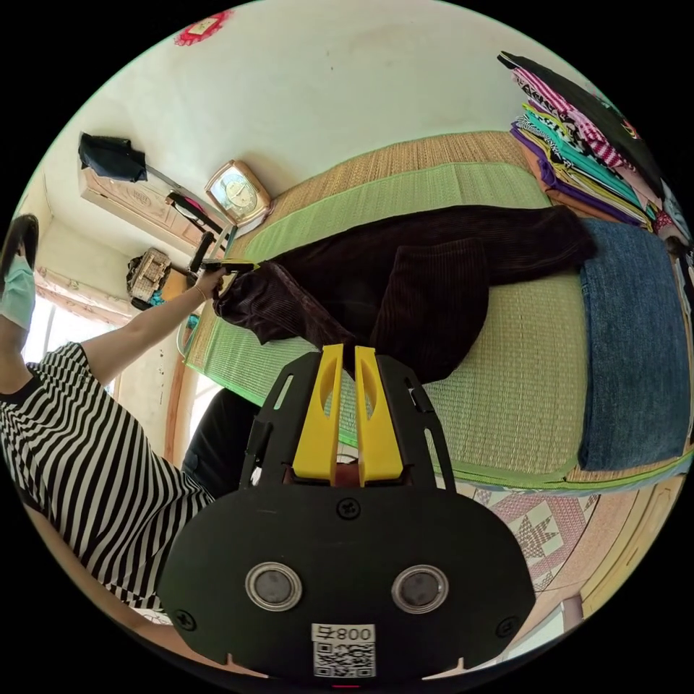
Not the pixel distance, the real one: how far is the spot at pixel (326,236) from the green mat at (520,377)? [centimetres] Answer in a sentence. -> Measured point to point, the spot at pixel (326,236) and the green mat at (520,377) are 53.4 centimetres apart.
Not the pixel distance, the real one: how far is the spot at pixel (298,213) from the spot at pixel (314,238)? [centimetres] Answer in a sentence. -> Measured point to point, the spot at pixel (298,213) and the spot at pixel (314,238) are 23.1 centimetres apart.
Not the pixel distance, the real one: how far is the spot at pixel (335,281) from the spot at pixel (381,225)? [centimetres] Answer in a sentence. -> Measured point to point, the spot at pixel (335,281) and the spot at pixel (381,225) are 16.7 centimetres apart.
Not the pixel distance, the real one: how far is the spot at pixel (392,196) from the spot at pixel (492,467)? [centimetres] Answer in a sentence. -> Measured point to point, the spot at pixel (392,196) and the spot at pixel (492,467) are 58.8 centimetres apart.
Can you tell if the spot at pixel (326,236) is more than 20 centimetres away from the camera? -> Yes.
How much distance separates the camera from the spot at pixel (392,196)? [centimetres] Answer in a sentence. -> The range from the camera to the spot at pixel (392,196) is 41.4 centimetres.
